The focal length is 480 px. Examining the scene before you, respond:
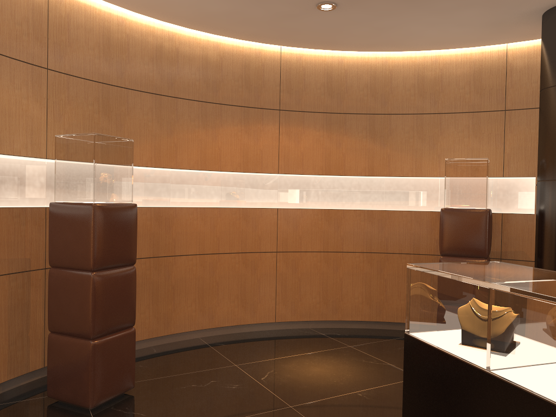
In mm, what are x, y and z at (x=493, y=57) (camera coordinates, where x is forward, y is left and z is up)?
(5428, -2433, 1705)

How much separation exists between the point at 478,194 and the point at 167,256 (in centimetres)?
321

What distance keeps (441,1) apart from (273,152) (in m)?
2.34

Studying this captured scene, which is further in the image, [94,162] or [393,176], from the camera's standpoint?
[393,176]

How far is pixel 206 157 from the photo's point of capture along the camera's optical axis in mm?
5272

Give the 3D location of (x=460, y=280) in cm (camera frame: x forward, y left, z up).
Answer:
(218, -83, -33)

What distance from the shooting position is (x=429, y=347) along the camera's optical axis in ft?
7.80

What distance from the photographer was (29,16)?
383cm

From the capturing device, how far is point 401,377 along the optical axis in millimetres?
4256

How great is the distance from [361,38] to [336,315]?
126 inches

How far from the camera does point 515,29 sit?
4.85 m

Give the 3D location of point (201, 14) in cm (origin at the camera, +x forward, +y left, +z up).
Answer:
(463, 73, 186)

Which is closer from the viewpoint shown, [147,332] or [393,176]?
[147,332]

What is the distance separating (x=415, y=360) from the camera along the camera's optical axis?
2.49 m

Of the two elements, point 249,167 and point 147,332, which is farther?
point 249,167

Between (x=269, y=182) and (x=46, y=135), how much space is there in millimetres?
2451

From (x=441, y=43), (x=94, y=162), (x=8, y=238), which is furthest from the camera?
(x=441, y=43)

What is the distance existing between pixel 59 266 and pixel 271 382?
1.95 m

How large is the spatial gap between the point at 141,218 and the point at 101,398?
1.85 m

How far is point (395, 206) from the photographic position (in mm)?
5769

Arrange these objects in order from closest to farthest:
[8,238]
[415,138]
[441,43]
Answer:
[8,238]
[441,43]
[415,138]

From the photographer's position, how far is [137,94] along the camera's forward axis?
15.6 feet

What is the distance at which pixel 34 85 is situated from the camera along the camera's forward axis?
3892 mm
